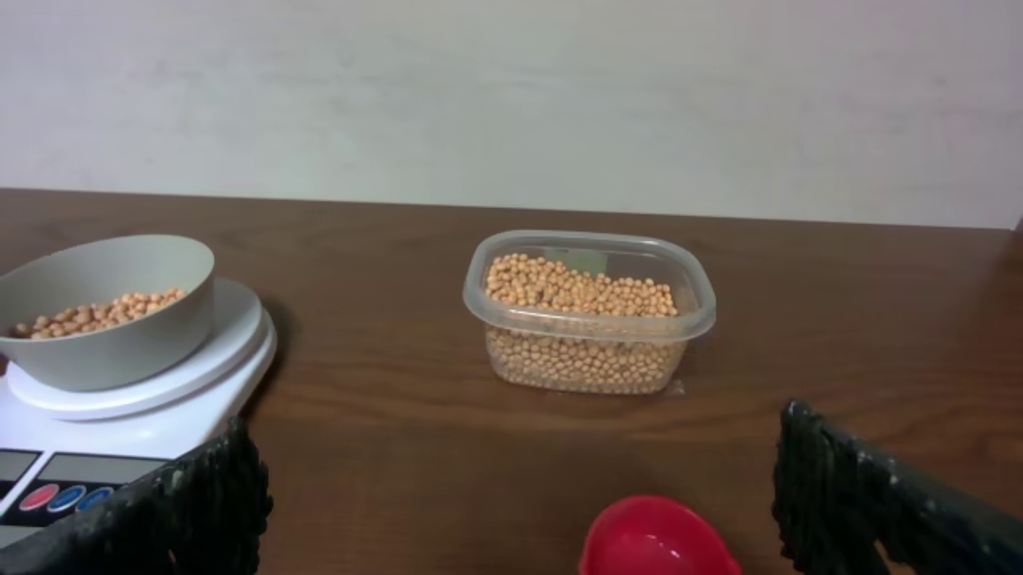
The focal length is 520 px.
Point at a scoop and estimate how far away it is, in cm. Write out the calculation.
Position in the image: (651, 537)
Opposite edges: (589, 535), (716, 535)
Apparent span = 716 - 589 = 127 px
Actual span ~ 5.6 cm
Distance = focal length * actual span / apparent span = 520 * 5.6 / 127 = 22.9 cm
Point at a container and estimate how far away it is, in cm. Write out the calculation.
Position in the image: (584, 352)
Opposite edges: (469, 307), (715, 318)
Apparent span = sqrt((715 - 469)**2 + (318 - 307)**2) = 246 px
Actual span ~ 15.0 cm
Distance = focal length * actual span / apparent span = 520 * 15.0 / 246 = 31.7 cm
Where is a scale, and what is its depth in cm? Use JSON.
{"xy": [83, 440], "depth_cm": 28.5}
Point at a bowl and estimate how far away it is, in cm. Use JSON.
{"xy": [101, 360], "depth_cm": 27.3}
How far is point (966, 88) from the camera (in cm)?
53.8
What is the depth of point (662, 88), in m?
0.550
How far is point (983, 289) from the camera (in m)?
0.484
